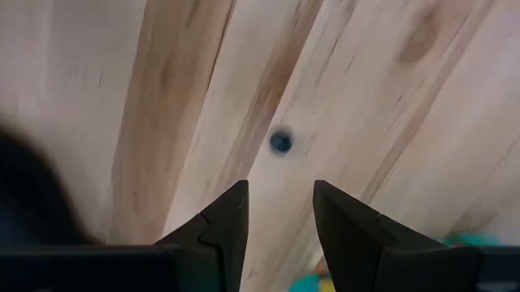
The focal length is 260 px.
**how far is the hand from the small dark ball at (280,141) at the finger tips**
Distance is 3 inches.

